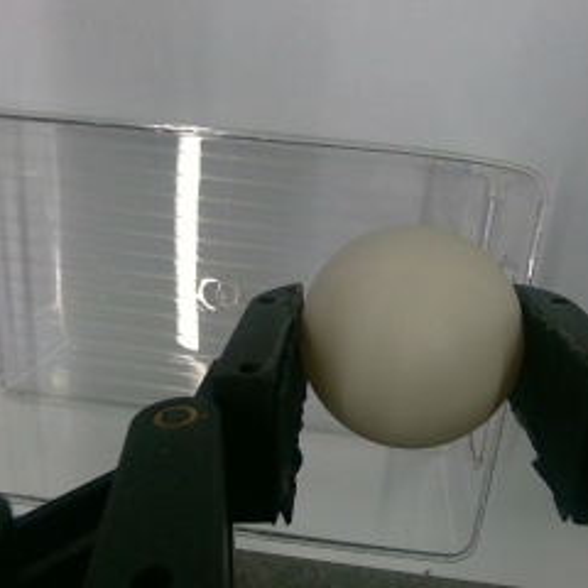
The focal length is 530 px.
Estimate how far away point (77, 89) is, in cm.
24.8
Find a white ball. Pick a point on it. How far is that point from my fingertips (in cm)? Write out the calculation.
Where the fingertips would meet: pixel (405, 329), depth ≈ 11.4 cm
White ball: pixel (412, 317), depth ≈ 7.5 cm
Ahead = object depth - fingertip depth = 7.5 - 11.4 = -3.9 cm
Right of the fingertips ≈ -0.2 cm
Down from the fingertips ≈ -0.4 cm
Total distance = sqrt(ahead^2 + right^2 + down^2) = sqrt((-3.9)^2 + (-0.2)^2 + (-0.4)^2) = 3.9 cm
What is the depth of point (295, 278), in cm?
26.9
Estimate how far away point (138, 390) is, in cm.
29.6
